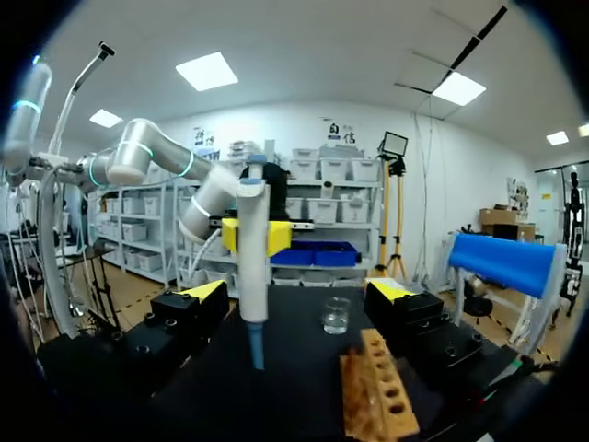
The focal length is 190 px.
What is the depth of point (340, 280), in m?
2.080
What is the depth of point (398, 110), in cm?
230.1
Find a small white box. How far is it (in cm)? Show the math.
Location: (322, 209)
Edges: (309, 210), (336, 211)
Size in the image = √((336 - 309)² + (211 - 210)²) = 27 px
True size ≈ 26.0 cm
Distance from the camera = focal length · true size / size in the image = 190 · 26.0 / 27 = 183.0 cm
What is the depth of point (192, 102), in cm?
226.2
